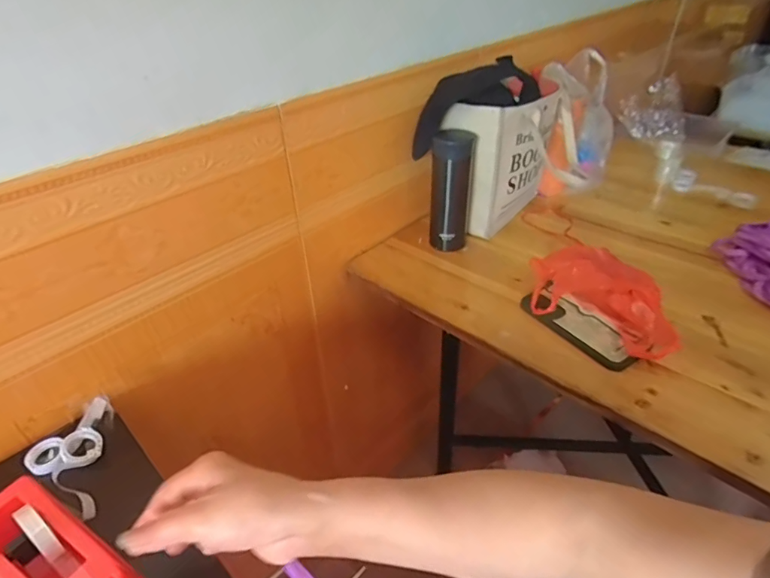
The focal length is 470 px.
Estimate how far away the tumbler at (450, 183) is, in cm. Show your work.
Edges: (457, 129), (443, 252)
True size ≈ 20.6 cm
Apparent size = √((457 − 443)² + (252 − 129)²) = 124 px
Depth = focal length × true size ÷ apparent size = 470 × 20.6 ÷ 124 = 78.1 cm
